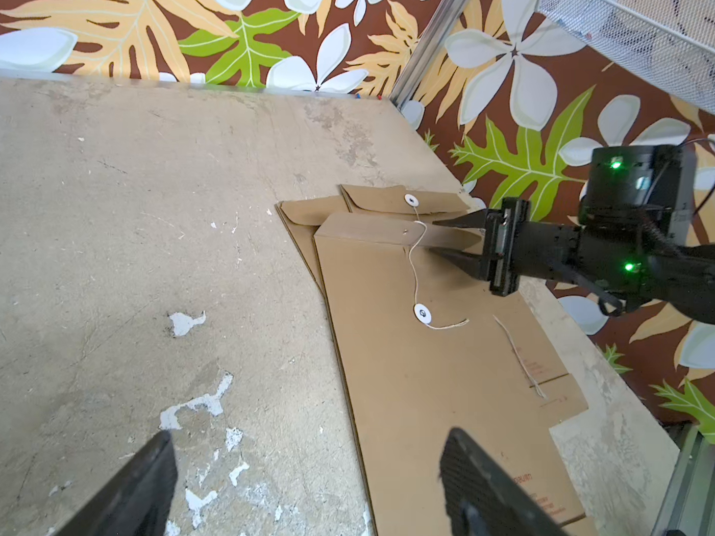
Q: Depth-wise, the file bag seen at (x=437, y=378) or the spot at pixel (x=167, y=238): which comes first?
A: spot at pixel (x=167, y=238)
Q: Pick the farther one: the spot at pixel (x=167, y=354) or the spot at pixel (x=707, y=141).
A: spot at pixel (x=707, y=141)
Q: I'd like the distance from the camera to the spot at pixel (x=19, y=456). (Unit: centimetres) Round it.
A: 19
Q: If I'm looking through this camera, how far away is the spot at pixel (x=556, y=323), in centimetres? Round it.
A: 56
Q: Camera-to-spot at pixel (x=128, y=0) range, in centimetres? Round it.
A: 37
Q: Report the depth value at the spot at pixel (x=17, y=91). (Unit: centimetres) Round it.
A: 32
